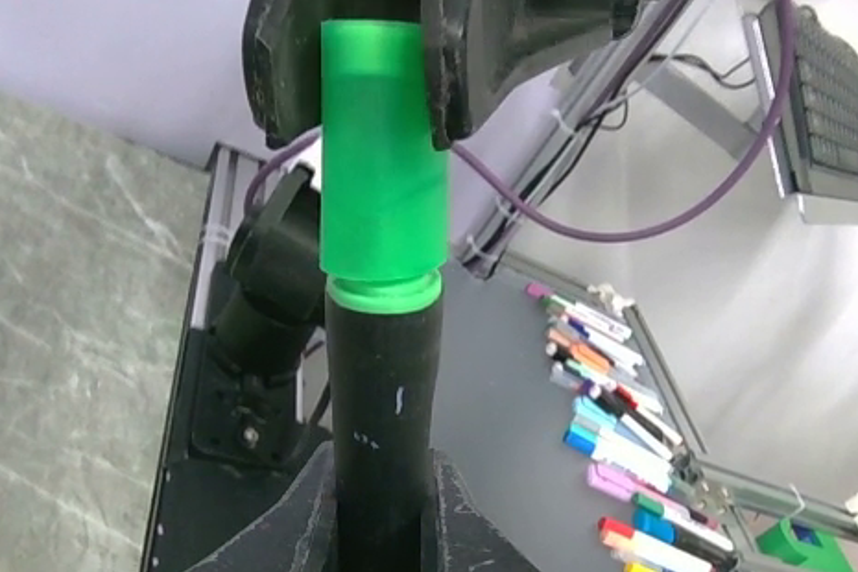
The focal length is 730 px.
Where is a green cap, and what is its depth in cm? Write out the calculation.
Position in the image: (384, 178)
Edge pixels: (384, 23), (384, 312)
Size in pixels = 312 - 23 = 289 px
Real size ~ 3.4 cm
Distance = focal length * real size / size in pixels = 730 * 3.4 / 289 = 8.6 cm
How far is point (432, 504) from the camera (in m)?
0.11
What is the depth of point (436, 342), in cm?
10.2
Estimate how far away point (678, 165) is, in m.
0.91
